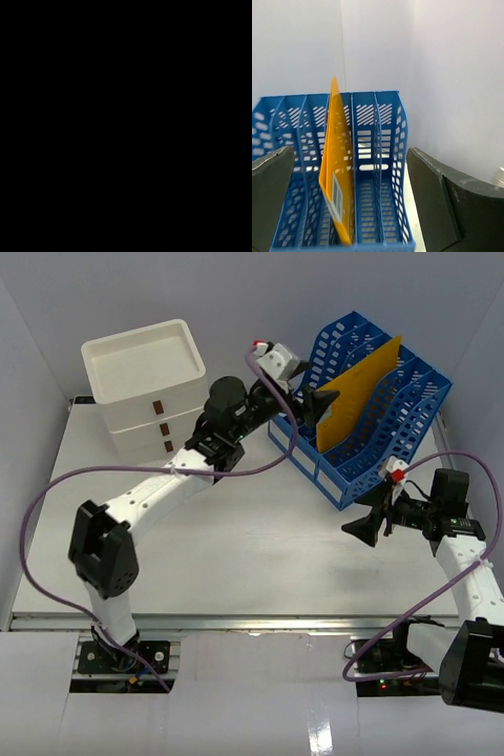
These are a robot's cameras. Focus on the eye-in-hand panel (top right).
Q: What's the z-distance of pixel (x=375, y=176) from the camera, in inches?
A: 21.5
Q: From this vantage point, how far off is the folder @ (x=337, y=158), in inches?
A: 12.8
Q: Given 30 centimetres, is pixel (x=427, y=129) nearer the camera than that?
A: no
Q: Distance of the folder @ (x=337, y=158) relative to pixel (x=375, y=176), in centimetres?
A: 24.2
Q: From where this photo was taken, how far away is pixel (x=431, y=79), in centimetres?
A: 62.0
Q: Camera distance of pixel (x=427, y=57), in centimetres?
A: 59.6
